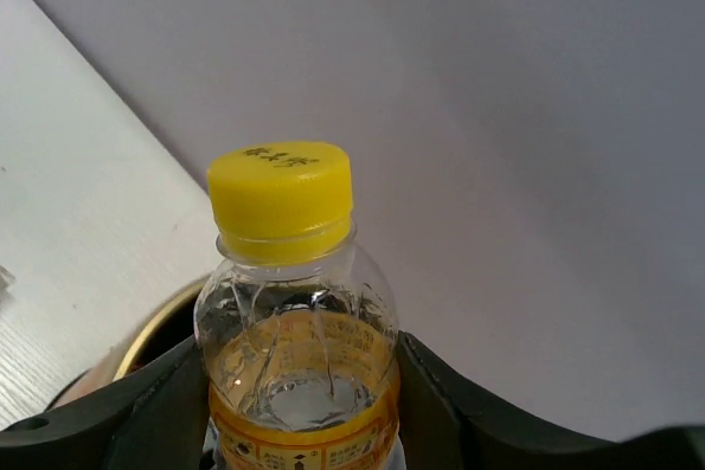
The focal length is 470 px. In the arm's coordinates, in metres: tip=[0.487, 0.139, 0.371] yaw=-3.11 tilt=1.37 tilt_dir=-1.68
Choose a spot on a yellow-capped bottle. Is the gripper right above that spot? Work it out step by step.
Yellow-capped bottle: pixel (295, 316)
Where the gripper would land: (306, 342)
Gap right in the image ≈ -0.019 m
Gap up in the image ≈ -0.003 m
Image right, in the arm's axes = (cos(yaw), sin(yaw)) = (cos(-3.11), sin(-3.11)) = (-1.000, -0.032)
Image up, in the arm's axes = (-sin(yaw), cos(yaw)) = (0.032, -1.000)
Move = gap right × image right + gap up × image up = -0.019 × (-1.000, -0.032) + (-0.003) × (0.032, -1.000) = (0.019, 0.004) m
New position = tip + move = (0.487, 0.139) + (0.019, 0.004) = (0.506, 0.143) m
Distance to move = √(0.019² + 0.004²) = 0.019 m
Lined up (within 0.02 m)? 0.019 < 0.02, so yes
